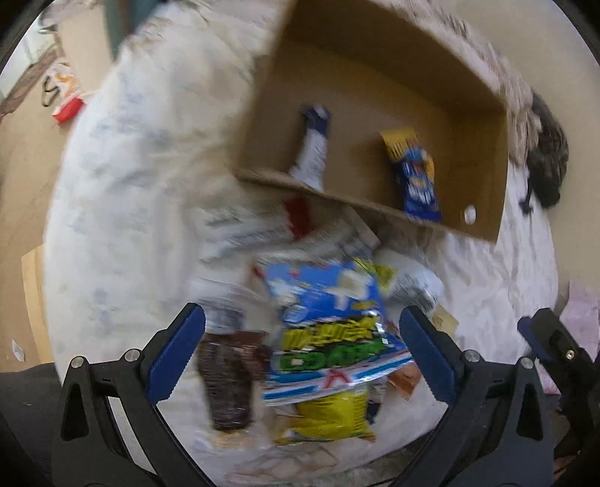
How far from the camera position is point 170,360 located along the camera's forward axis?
0.216 feet

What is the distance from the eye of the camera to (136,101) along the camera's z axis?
0.587 ft

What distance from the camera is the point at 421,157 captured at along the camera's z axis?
0.214 m

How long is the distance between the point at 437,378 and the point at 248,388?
151 mm

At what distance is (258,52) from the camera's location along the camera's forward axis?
256 millimetres

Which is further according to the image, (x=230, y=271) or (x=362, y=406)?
(x=230, y=271)

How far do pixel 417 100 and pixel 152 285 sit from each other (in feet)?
1.195

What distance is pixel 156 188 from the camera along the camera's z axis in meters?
0.172

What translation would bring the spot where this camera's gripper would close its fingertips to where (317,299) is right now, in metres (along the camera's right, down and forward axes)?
(0.010, 0.002, 0.009)

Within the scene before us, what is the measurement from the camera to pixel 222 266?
178mm

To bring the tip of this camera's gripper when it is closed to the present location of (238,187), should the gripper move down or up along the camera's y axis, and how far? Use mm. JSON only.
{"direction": "up", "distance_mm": 81}

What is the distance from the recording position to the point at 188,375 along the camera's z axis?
0.147m

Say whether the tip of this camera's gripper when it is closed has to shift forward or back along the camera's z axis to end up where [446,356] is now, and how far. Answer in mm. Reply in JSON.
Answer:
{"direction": "back", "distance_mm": 69}

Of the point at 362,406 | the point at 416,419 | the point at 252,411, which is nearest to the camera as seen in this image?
the point at 362,406

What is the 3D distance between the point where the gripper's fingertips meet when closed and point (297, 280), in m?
0.021

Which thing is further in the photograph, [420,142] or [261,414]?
[420,142]

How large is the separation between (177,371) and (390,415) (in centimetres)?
23.5

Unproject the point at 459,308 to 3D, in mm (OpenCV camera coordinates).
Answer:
(212, 92, 248)

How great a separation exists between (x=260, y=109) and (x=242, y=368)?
0.770 ft

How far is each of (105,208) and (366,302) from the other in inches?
9.05

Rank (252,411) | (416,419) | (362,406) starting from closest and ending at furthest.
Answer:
(362,406) → (252,411) → (416,419)

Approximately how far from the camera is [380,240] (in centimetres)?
22.5

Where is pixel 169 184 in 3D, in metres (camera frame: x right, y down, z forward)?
(-0.117, -0.049, 0.177)

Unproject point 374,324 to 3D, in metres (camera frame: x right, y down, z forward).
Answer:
(0.046, 0.054, 0.134)

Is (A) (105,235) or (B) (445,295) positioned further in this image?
(B) (445,295)

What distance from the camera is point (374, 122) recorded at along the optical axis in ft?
0.756

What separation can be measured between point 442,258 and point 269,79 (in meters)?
0.296
